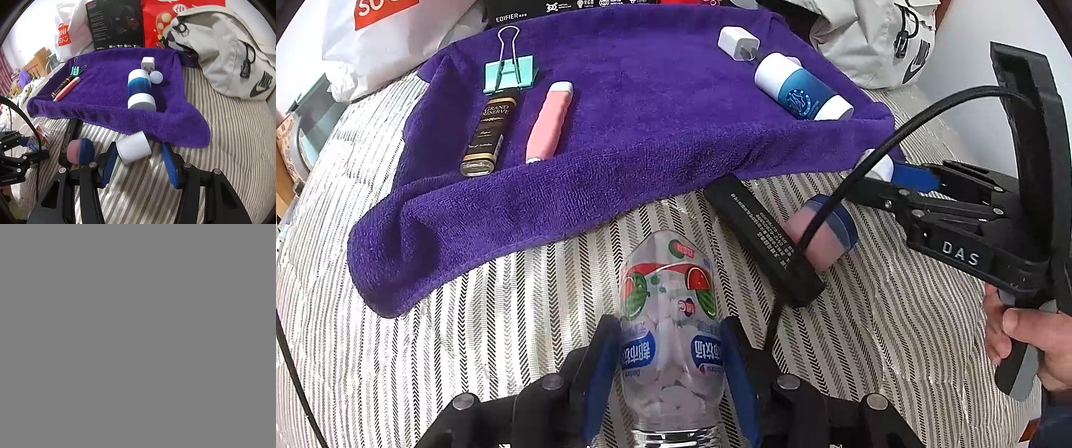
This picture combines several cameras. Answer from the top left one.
estimated depth of the white cylinder located at <133, 149> - 101 mm.
estimated depth of the spot at <90, 152> - 117 mm.
estimated depth of the spot at <169, 101> - 162 mm.
estimated depth of the spot at <112, 136> - 139 mm.
